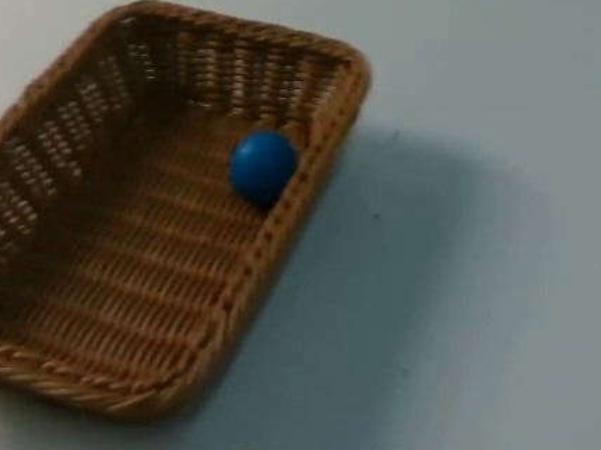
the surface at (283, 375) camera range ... 46.2 centimeters
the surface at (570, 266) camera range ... 51.6 centimeters
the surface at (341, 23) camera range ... 69.8 centimeters
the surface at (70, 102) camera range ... 56.1 centimeters
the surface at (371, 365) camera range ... 46.7 centimeters
